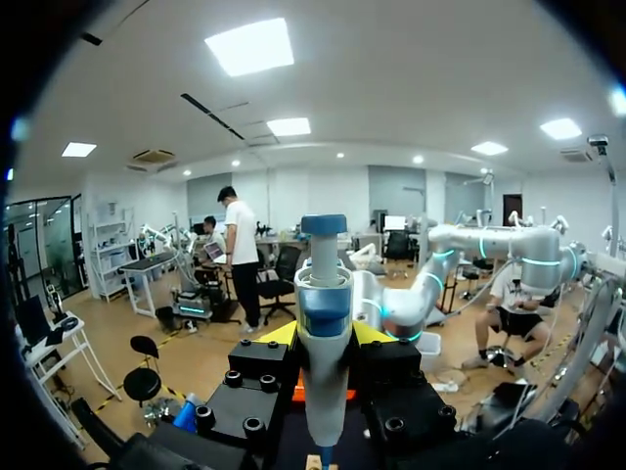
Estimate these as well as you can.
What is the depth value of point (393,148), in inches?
139.3in.

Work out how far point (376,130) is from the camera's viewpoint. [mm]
Somewhere near 2966mm.

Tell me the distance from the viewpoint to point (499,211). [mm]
That's 4699mm.

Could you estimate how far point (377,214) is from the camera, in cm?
Roughly 527.3cm from the viewpoint.

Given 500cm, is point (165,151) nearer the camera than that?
yes

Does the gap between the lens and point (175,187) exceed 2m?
yes

